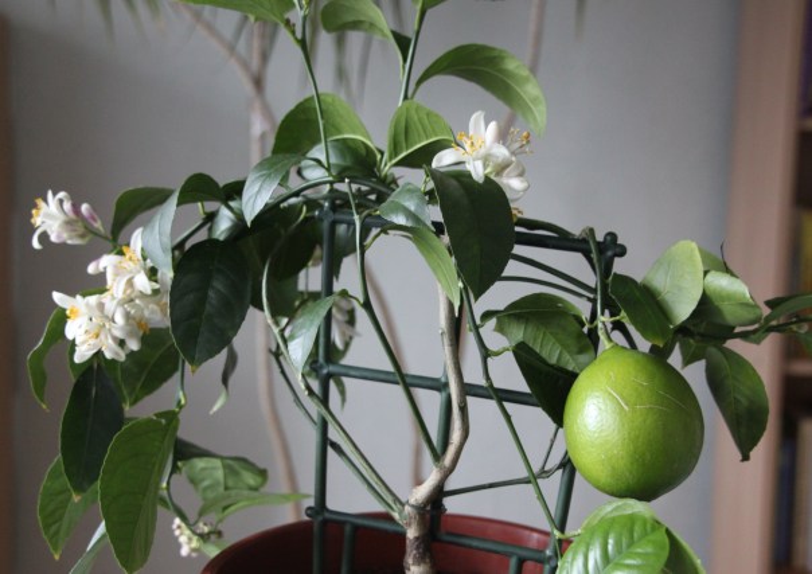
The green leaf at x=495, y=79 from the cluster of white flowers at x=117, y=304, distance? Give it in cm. The distance is about 23.5 cm.
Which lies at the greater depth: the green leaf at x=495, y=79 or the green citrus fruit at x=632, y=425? The green leaf is the farther one.
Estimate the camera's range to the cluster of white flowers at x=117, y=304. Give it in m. Its depth is about 0.656 m.
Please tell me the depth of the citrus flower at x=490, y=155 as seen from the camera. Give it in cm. That's 62.1 cm.
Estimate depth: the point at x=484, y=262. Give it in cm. Close to 56.4 cm.
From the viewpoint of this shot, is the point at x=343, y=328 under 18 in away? No
